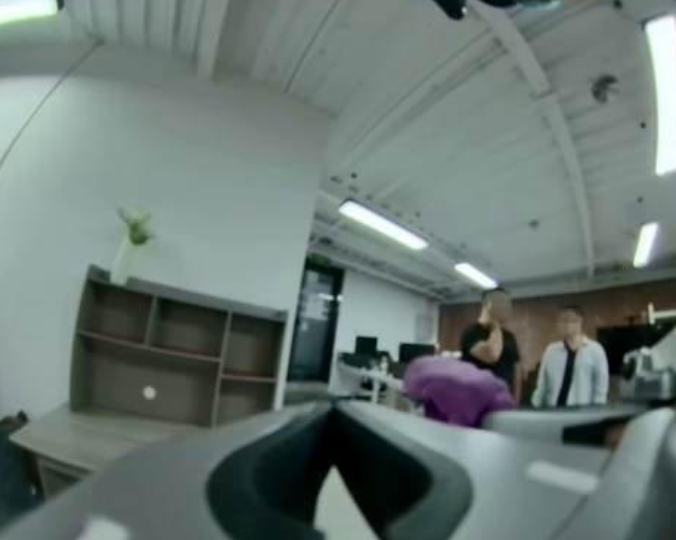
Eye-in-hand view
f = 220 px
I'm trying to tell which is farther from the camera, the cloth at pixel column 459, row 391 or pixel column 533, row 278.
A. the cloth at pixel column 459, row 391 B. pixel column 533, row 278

B.

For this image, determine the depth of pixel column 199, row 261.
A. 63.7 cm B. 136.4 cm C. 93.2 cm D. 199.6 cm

C.

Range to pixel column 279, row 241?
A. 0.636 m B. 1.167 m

B.

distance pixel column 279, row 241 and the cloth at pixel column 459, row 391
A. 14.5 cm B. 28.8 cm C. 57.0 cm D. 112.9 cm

D.

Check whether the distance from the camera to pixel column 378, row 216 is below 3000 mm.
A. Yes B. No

A.

